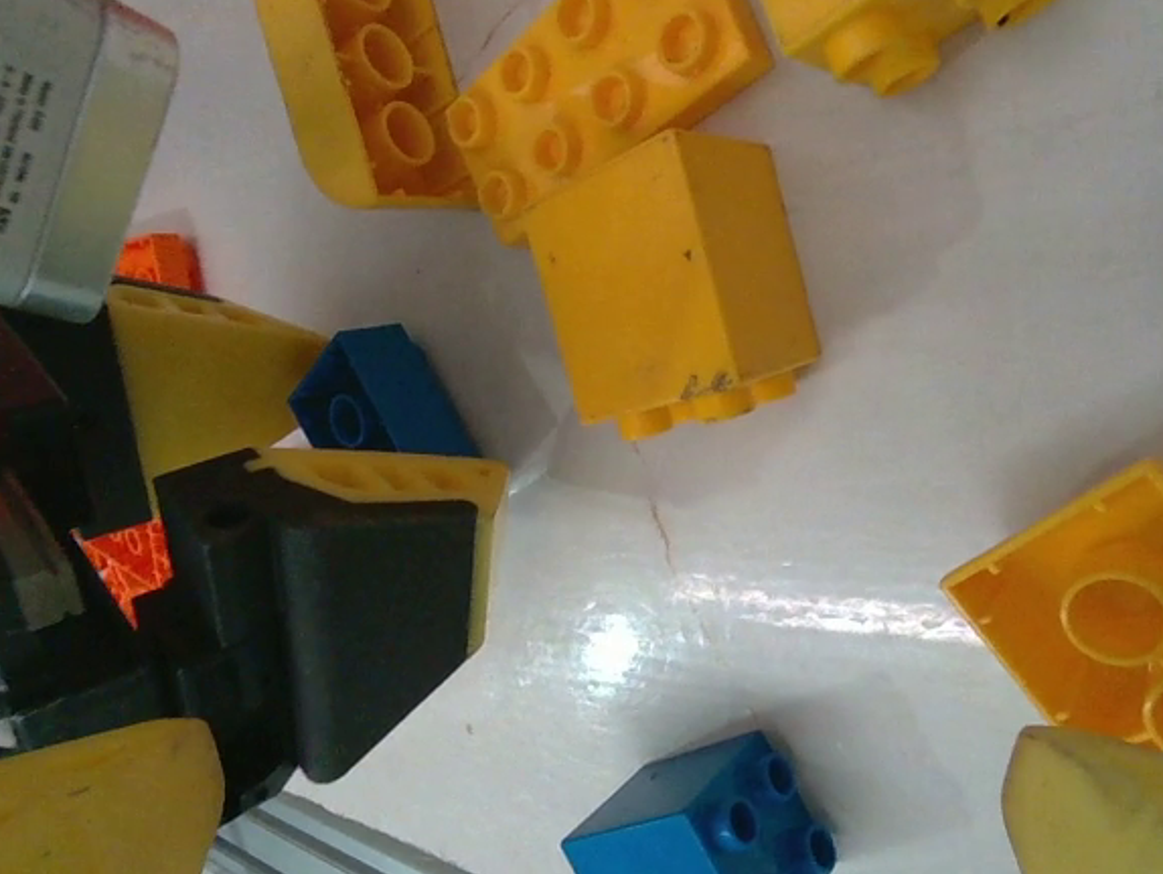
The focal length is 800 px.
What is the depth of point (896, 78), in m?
0.112
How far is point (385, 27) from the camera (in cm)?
16.5
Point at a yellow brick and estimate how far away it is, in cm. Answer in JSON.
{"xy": [621, 65], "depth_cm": 13.8}
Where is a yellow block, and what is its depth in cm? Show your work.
Location: (667, 262)
Opposite edges: (638, 149), (708, 420)
Size in the image = sqrt((708 - 638)^2 + (420 - 149)^2) = 280 px
Physical size: about 4.1 cm
Depth = focal length * physical size / size in the image = 800 * 4.1 / 280 = 11.7 cm
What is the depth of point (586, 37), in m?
0.138
